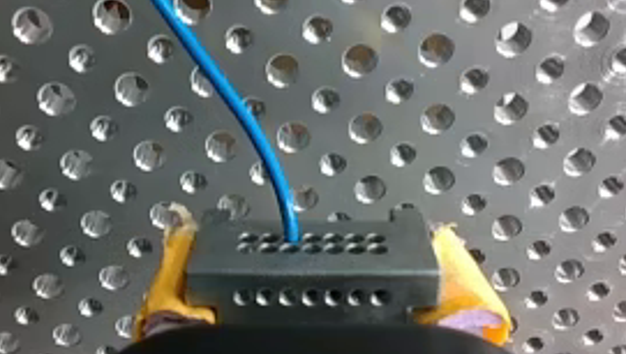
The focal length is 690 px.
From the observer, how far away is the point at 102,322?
221 mm

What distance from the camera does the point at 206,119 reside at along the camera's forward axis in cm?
18.6

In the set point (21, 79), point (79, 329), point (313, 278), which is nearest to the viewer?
point (313, 278)

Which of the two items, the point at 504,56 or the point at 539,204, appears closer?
the point at 504,56

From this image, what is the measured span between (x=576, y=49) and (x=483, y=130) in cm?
3.2

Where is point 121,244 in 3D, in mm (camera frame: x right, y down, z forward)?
(-57, 20, 206)

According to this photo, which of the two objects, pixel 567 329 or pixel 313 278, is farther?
pixel 567 329

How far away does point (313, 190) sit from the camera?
0.666 ft

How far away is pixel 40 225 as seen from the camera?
200 mm

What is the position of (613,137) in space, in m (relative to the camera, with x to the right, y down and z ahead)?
(0.085, -0.011, 0.198)

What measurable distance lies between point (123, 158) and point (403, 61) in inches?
3.17

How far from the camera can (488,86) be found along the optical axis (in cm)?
18.7

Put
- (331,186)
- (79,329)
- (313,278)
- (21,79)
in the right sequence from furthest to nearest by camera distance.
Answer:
(79,329)
(331,186)
(21,79)
(313,278)

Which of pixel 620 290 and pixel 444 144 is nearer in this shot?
pixel 444 144

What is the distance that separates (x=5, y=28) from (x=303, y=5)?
74 mm

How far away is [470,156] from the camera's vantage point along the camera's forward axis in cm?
19.9

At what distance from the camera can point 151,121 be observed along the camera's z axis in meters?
0.185

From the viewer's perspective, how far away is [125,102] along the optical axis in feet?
0.599

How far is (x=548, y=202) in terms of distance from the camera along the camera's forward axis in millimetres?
209

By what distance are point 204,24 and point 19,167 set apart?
0.226ft

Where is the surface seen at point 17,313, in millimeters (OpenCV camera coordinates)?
(-92, 42, 217)

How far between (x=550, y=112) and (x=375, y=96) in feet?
0.162
